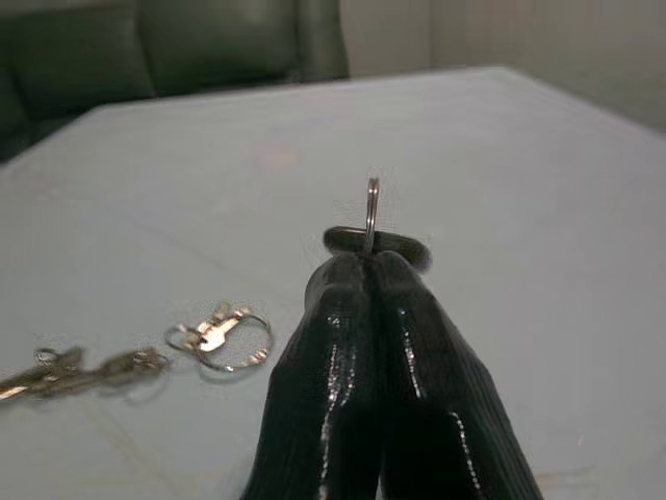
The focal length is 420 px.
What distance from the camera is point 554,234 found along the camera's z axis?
10.23 inches

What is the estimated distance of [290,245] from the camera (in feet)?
0.940

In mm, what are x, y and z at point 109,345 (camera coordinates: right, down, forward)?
(-114, 52, 217)

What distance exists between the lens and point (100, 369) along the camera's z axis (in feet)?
0.668

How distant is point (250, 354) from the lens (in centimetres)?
19.8

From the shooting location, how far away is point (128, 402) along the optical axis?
0.184 metres

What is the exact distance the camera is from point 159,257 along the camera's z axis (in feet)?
0.978

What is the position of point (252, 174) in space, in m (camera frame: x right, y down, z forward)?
(-0.080, -0.071, 0.427)

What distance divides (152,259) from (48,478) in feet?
0.523

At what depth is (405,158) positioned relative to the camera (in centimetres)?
41.2

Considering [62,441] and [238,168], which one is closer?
[62,441]

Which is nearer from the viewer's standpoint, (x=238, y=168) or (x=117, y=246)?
(x=117, y=246)

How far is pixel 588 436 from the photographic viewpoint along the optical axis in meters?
0.145

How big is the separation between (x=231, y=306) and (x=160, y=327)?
0.038 m

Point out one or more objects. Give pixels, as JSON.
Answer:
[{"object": "thin metal ring", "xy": [373, 213]}]

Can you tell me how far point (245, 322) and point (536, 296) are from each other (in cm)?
15.0

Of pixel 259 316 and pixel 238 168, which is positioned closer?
pixel 259 316

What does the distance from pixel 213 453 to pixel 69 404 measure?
7.9cm
